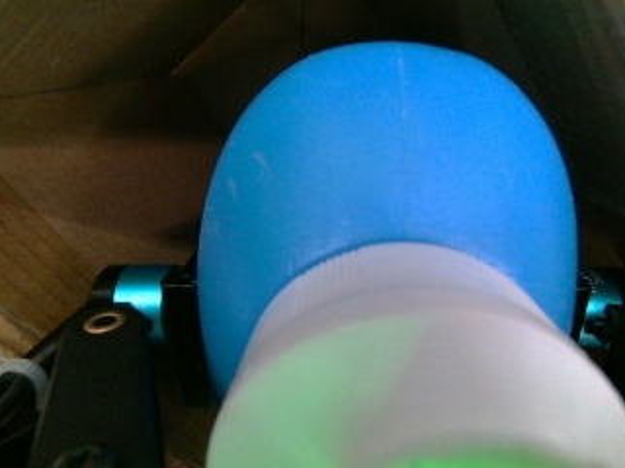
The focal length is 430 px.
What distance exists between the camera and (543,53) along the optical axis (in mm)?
66

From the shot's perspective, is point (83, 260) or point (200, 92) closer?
point (83, 260)

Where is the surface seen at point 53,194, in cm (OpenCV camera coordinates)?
(-5.5, -0.9, 9.1)

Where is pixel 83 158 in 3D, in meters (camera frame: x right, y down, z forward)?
(-0.057, -0.019, 0.106)

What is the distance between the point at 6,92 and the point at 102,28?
0.085 feet

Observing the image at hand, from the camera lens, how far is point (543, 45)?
0.068 metres

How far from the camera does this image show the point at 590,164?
0.077 m

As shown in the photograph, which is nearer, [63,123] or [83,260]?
[83,260]

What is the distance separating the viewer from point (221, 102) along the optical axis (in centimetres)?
20.7

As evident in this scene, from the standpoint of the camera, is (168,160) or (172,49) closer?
(168,160)

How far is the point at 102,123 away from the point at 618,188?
12.6cm

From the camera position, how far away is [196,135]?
17.9 centimetres

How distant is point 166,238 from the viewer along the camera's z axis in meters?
0.116

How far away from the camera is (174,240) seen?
120 mm

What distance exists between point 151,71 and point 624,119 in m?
0.161

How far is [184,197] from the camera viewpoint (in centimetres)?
13.8

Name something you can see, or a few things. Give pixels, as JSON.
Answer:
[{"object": "white cap", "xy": [403, 295]}]

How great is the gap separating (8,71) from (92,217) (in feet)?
0.108
